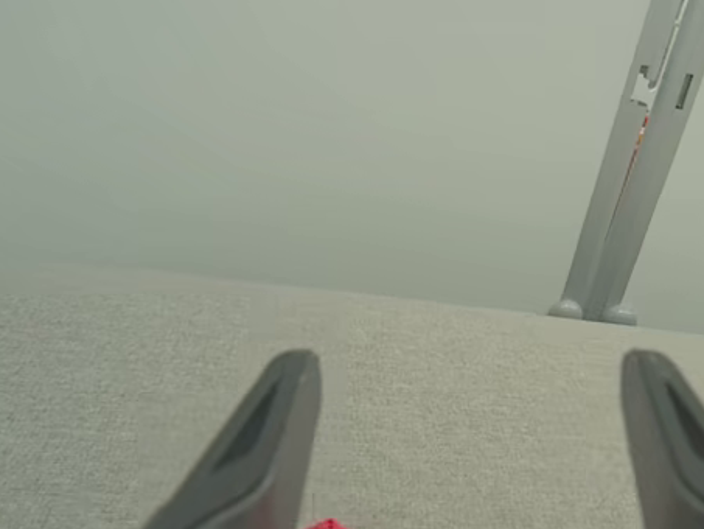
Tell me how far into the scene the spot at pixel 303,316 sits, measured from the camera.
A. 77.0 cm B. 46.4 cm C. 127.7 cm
B
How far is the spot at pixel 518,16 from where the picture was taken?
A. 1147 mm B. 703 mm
B
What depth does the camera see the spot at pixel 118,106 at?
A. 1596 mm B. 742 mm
B
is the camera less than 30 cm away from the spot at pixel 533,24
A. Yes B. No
B
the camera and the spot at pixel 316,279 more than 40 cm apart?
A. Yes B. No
A
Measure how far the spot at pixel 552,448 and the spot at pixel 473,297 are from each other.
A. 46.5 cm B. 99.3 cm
A
